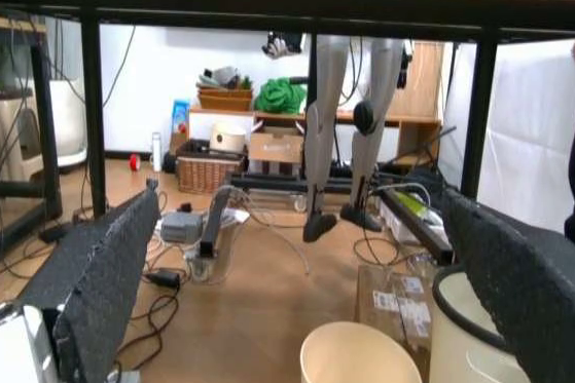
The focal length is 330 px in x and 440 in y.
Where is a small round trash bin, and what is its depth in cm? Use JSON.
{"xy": [357, 373], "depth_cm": 72.7}
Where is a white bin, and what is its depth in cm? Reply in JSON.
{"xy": [476, 378], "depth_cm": 43.6}
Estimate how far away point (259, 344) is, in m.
1.076
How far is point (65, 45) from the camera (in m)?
2.561
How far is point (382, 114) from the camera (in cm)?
125.3
